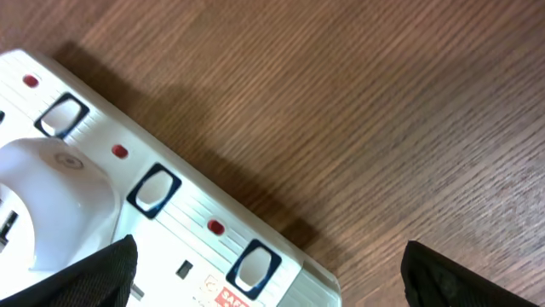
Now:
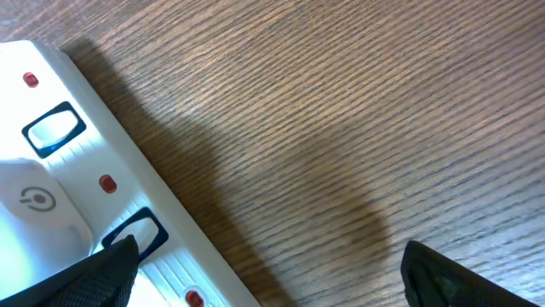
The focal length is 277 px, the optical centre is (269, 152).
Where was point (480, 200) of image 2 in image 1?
[388, 117]
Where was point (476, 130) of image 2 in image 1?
[370, 64]
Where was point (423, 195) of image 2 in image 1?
[345, 125]
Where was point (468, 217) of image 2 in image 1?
[383, 133]
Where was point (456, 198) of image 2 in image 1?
[369, 120]
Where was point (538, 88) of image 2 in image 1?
[404, 19]
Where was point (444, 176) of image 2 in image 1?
[356, 105]
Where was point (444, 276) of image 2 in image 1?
on the gripper
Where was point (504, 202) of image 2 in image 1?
[405, 113]
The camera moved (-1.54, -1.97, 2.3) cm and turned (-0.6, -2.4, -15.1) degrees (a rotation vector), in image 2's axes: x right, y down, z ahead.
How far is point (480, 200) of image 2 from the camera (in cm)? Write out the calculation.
Match in image 1: (388, 117)
Lens distortion: small
Without the rotation = (388, 117) rotated by (0.6, 2.4, 15.1) degrees = (408, 148)
Shift in x = 408 - 480 = -72 px
Pixels from centre = 408 - 269 = 139 px
Depth = (focal length × move right - pixels from centre × move ahead) / shift = (277 × (-1.54) - 139 × 2.3) / (-72) = (-426.58 - 319.7) / (-72) = -746.28 / (-72) = 10.4 cm
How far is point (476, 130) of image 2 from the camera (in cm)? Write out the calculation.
Match in image 1: (370, 64)
Lens distortion: small
Without the rotation = (370, 64) rotated by (0.6, 2.4, 15.1) degrees = (404, 91)
Shift in x = 404 - 476 = -72 px
Pixels from centre = 404 - 269 = 135 px
Depth = (focal length × move right - pixels from centre × move ahead) / shift = (277 × (-1.54) - 135 × 2.3) / (-72) = (-426.58 - 310.5) / (-72) = -737.08 / (-72) = 10.2 cm
